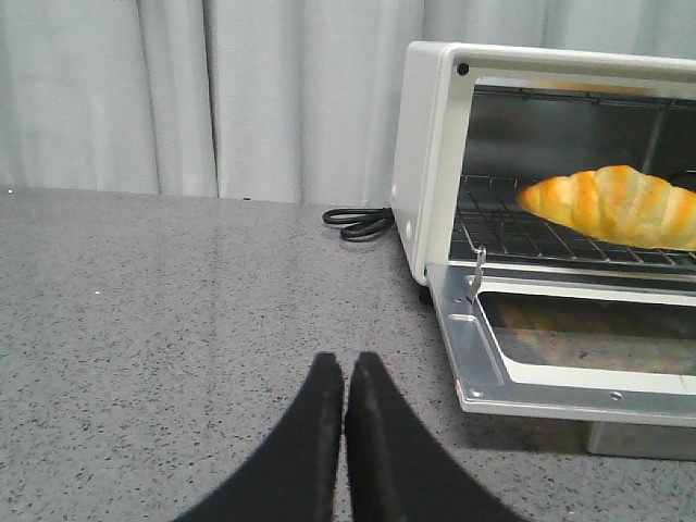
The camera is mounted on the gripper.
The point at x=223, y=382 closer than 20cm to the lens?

no

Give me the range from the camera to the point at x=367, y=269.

About 50.8cm from the camera.

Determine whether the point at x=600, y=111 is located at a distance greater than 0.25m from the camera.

yes

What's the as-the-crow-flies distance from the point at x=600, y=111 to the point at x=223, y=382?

Close to 45.3cm.

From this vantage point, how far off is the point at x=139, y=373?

Its depth is about 33.6cm.

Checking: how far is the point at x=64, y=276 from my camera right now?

Roughly 45.3cm from the viewpoint.

